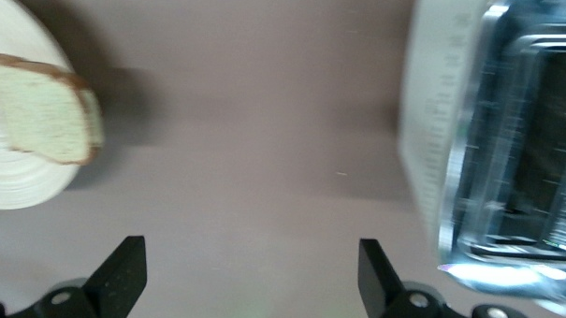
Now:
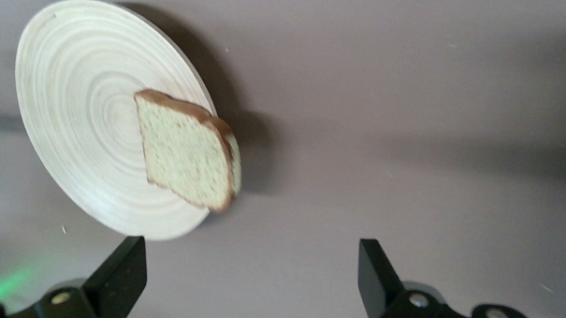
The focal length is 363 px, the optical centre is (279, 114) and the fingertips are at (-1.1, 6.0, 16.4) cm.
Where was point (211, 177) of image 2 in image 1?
[71, 132]
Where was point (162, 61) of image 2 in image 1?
[10, 22]
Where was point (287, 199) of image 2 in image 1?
[167, 147]
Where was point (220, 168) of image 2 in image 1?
[77, 121]
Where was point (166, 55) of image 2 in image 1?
[14, 16]
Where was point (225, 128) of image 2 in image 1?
[82, 82]
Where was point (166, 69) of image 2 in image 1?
[16, 30]
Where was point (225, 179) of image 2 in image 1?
[84, 131]
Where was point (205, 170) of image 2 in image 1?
[64, 126]
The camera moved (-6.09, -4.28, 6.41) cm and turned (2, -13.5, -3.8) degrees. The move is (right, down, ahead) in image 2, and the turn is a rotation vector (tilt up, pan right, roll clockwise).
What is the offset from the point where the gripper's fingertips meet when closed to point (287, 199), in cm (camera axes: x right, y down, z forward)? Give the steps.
Same point in image 1: (167, 147)
Lens distortion: small
Without the rotation = (167, 147) rotated by (-2, 13.5, 3.8) degrees = (253, 154)
Disparity in y = 154 - 199 = -45 px
Pixels from centre = 154 - 114 = 40 px
Depth = (focal length * move down - pixels from centre * move ahead) / disparity = (363 * (-4.28) - 40 * 6.41) / (-45) = (-1553.64 - 256.4) / (-45) = -1810.04 / (-45) = 40.2 cm
Right of the camera = (x - centre x) * depth / focal length = (287 - 279) * 40.2 / 363 = 0.9 cm
Down from the camera = (y - centre y) * depth / focal length = (199 - 114) * 40.2 / 363 = 9.4 cm
Offset = (right, down, depth) - fingertips = (0.9, 9.4, 40.2) - (-1.1, 6.0, 16.4) = (2.0, 3.4, 23.8) cm
Would the fingertips close on that exact spot? no
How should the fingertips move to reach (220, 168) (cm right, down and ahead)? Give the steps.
Same point in image 1: (77, 121)
Lens distortion: small
Without the rotation = (77, 121) rotated by (-2, 13.5, 3.8) degrees = (177, 123)
Disparity in y = 123 - 168 = -45 px
Pixels from centre = 123 - 114 = 9 px
Depth = (focal length * move down - pixels from centre * move ahead) / disparity = (363 * (-4.28) - 9 * 6.41) / (-45) = (-1553.64 - 57.69) / (-45) = -1611.33 / (-45) = 35.8 cm
Right of the camera = (x - centre x) * depth / focal length = (220 - 279) * 35.8 / 363 = -5.8 cm
Down from the camera = (y - centre y) * depth / focal length = (168 - 114) * 35.8 / 363 = 5.3 cm
Offset = (right, down, depth) - fingertips = (-5.8, 5.3, 35.8) - (-1.1, 6.0, 16.4) = (-4.7, -0.7, 19.4) cm
Would the fingertips close on that exact spot? no
